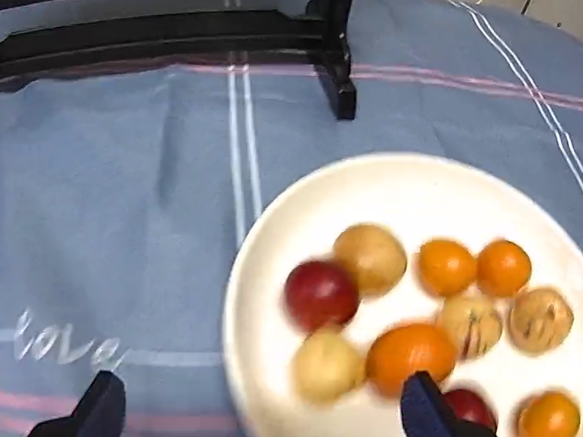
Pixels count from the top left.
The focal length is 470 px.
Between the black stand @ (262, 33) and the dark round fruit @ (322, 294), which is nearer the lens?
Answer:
dark round fruit
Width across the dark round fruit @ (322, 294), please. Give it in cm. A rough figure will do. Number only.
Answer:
4
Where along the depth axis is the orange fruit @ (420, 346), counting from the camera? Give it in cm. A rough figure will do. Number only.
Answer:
21
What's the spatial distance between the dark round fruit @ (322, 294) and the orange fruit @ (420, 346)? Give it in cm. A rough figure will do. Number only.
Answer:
6
